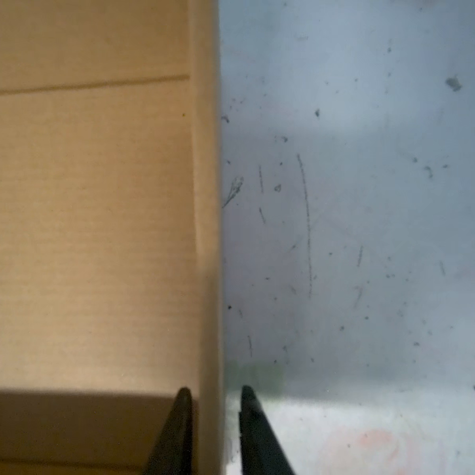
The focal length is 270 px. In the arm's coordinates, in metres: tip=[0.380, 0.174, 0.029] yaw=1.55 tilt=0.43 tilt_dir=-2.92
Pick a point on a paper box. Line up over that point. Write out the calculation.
Paper box: at (31, 226)
Where the gripper would land: (214, 375)
Offset right in the image ≈ -0.076 m
Offset up in the image ≈ 0.057 m
Image right, in the arm's axes = (cos(yaw), sin(yaw)) = (cos(1.55), sin(1.55)) = (0.021, 1.000)
Image up, in the arm's axes = (-sin(yaw), cos(yaw)) = (-1.000, 0.021)
Move = offset right × image right + offset up × image up = -0.076 × (0.021, 1.000) + 0.057 × (-1.000, 0.021) = (-0.059, -0.075) m
Target = tip + move = (0.380, 0.174) + (-0.059, -0.075) = (0.321, 0.099) m
Length of the move = √((-0.059)² + (-0.075)²) = 0.095 m
Lined up to begin with (within 0.02 m)? 0.095 ≥ 0.02, so no
